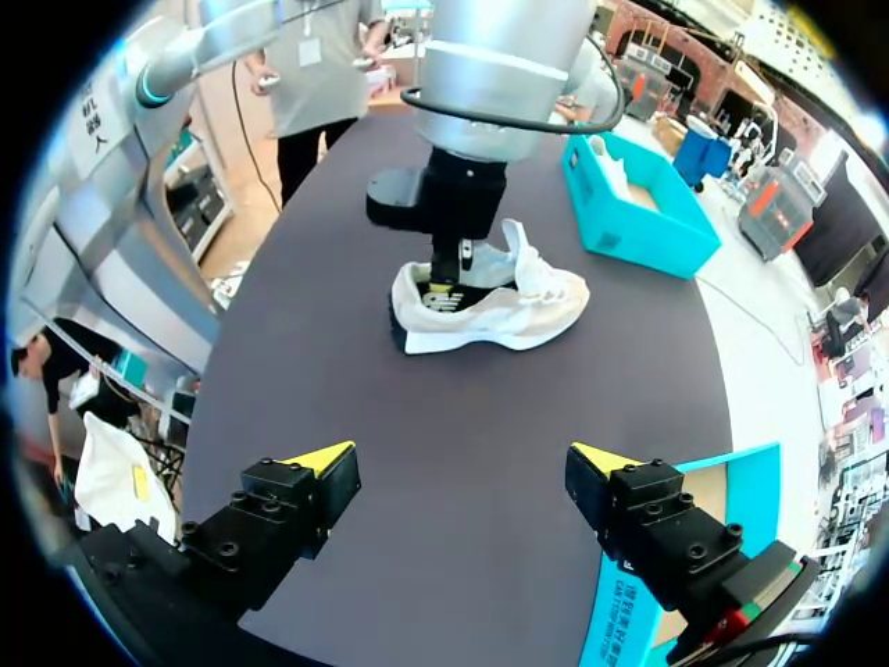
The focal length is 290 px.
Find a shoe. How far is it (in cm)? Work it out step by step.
Location: (535, 309)
Opposite edges: (403, 336), (553, 268)
Size in pixels = √((553 - 403)² + (336 - 268)²) = 165 px
True size ≈ 22.4 cm
Distance from the camera = focal length · true size / size in pixels = 290 · 22.4 / 165 = 39.4 cm
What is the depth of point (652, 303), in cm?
48.5
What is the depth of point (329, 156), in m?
0.614
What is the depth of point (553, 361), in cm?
41.2
